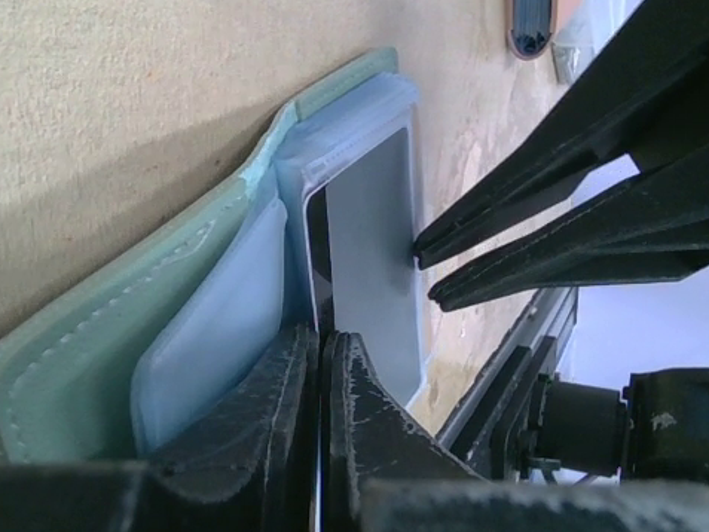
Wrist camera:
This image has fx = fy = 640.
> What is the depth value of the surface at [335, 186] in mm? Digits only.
149
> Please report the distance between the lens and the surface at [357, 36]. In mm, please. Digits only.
188
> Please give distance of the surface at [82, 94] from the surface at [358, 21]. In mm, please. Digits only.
108
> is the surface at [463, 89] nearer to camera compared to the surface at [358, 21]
No
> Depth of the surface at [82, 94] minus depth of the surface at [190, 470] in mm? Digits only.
30
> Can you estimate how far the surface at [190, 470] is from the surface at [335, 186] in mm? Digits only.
88
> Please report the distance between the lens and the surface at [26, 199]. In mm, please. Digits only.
95
